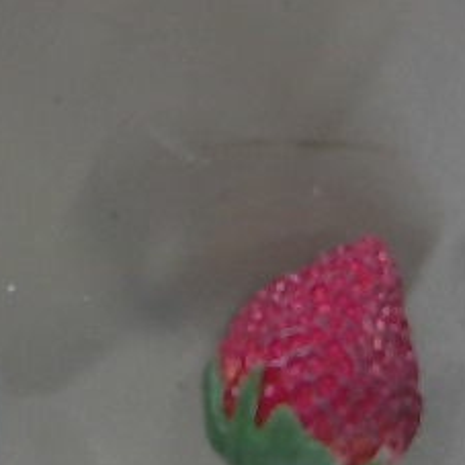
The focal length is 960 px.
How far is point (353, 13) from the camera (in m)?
0.13
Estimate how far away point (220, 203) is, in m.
0.14
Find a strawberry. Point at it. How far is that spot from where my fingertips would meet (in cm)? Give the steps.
Where the fingertips would meet: pixel (234, 389), depth ≈ 15.9 cm
Strawberry: pixel (310, 379), depth ≈ 13.0 cm
Ahead = object depth - fingertip depth = 13.0 - 15.9 = -2.9 cm
Right of the fingertips ≈ 0.8 cm
Down from the fingertips ≈ -0.8 cm
Total distance = √(ahead² + right² + down²) = √((-2.9)² + 0.8² + (-0.8)²) = 3.1 cm
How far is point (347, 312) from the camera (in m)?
0.14
